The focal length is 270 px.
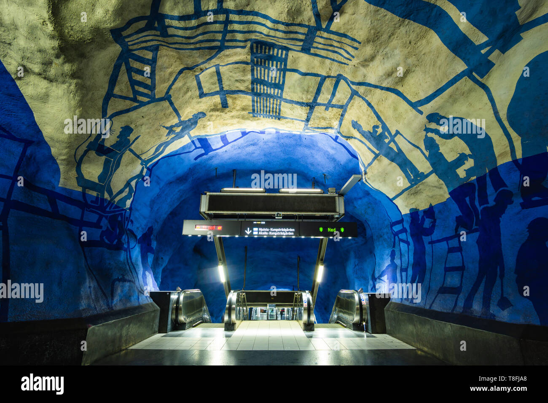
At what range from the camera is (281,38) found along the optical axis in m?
4.02

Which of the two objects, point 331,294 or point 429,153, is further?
point 331,294

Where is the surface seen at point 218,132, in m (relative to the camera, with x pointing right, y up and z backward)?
(-1.37, 1.71, -6.72)

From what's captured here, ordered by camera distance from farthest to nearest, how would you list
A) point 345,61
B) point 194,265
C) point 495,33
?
point 194,265 > point 345,61 > point 495,33

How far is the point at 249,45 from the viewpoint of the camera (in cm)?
421

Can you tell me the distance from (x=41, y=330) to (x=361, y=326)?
6019 mm

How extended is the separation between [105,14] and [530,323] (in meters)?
5.70

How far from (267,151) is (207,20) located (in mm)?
6244

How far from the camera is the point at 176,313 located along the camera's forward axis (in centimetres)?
651

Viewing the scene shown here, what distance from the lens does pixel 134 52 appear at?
147 inches

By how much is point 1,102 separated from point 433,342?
6.53 metres

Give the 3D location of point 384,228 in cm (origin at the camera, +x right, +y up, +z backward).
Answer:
(347, -85, -848)

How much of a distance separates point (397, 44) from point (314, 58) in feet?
4.04

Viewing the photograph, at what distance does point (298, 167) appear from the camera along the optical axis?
10.9 metres

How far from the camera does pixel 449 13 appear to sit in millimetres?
3260

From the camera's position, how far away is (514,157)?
10.5 feet

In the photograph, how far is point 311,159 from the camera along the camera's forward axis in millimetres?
10055

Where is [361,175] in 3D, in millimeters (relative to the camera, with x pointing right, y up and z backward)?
(2263, 685, -7035)

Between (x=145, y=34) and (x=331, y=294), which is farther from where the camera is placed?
(x=331, y=294)

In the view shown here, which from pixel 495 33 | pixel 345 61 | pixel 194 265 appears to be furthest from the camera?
pixel 194 265

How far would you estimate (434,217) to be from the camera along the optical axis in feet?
16.1

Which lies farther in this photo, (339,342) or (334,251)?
(334,251)
